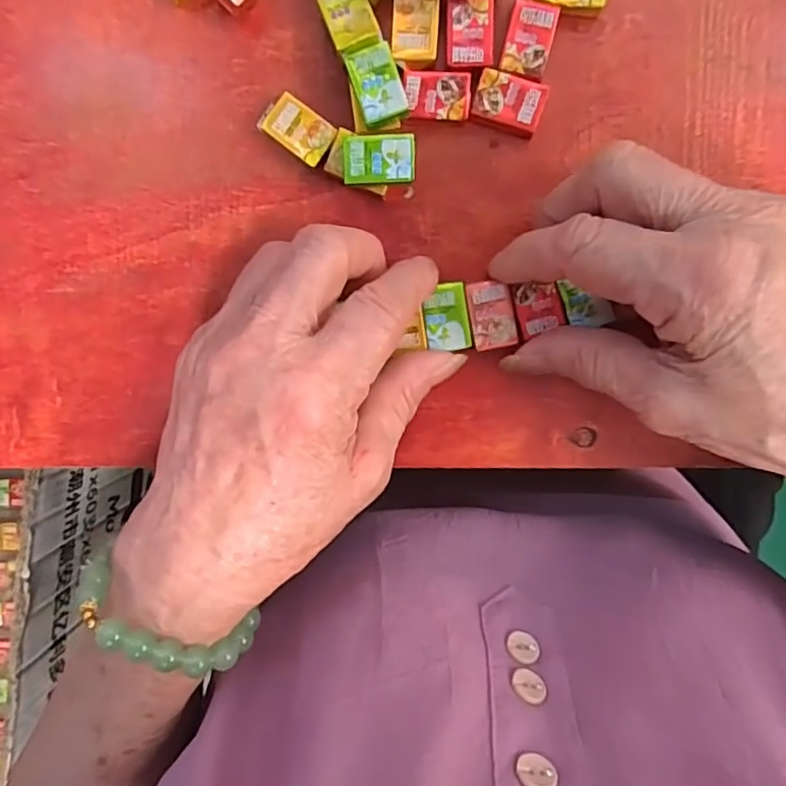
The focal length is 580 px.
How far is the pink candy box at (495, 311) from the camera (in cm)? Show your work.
Endpoints: (487, 280), (498, 349)
True size ≈ 2.6 cm
Size in pixels = √((498 - 487)² + (349 - 280)²) = 70 px
Distance = focal length × true size / size in pixels = 580 × 2.6 / 70 = 21.5 cm
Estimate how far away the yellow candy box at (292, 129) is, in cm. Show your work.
Endpoints: (269, 106), (328, 151)
True size ≈ 2.8 cm
Size in pixels = √((328 - 269)² + (151 - 106)²) = 74 px
Distance = focal length × true size / size in pixels = 580 × 2.8 / 74 = 21.9 cm
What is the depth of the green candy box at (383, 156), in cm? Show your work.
Endpoints: (342, 159), (415, 159)
True size ≈ 2.6 cm
Size in pixels = 415 - 342 = 73 px
Distance = focal length × true size / size in pixels = 580 × 2.6 / 73 = 20.7 cm
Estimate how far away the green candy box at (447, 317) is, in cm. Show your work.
Endpoints: (441, 283), (451, 352)
True size ≈ 2.6 cm
Size in pixels = √((451 - 441)² + (352 - 283)²) = 70 px
Distance = focal length × true size / size in pixels = 580 × 2.6 / 70 = 21.5 cm
